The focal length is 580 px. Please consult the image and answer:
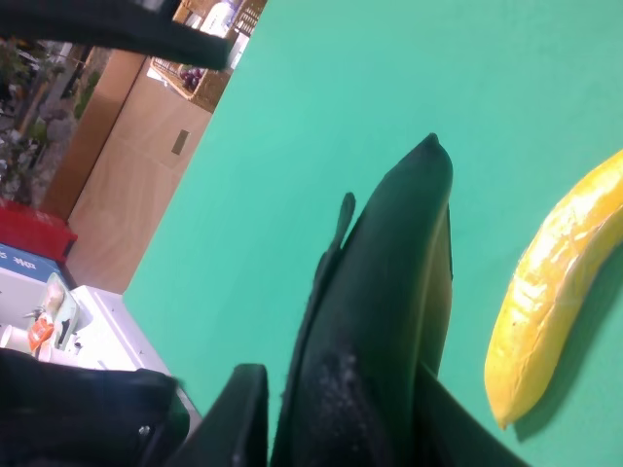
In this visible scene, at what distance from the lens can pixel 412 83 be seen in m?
0.507

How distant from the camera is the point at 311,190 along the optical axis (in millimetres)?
552

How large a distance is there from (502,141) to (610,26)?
0.316 ft

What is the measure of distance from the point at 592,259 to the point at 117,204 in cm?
321.4

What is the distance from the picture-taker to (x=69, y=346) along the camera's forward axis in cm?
170.6

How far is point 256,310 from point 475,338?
231 mm

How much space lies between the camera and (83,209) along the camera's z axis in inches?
143.70

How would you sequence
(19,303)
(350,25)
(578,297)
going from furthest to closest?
(19,303) → (350,25) → (578,297)

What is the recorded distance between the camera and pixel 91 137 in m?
3.841

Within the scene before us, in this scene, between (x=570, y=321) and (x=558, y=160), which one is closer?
(x=570, y=321)

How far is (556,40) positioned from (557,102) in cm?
5.3

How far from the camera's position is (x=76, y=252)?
11.309ft

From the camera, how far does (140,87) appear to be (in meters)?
3.766

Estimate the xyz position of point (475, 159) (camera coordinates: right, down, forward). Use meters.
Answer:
(0.119, -0.057, 0.423)

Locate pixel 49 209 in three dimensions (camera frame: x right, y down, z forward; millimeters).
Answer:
(-1665, -183, 3794)

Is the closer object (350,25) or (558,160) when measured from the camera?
(558,160)

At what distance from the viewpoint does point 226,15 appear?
149.4 centimetres
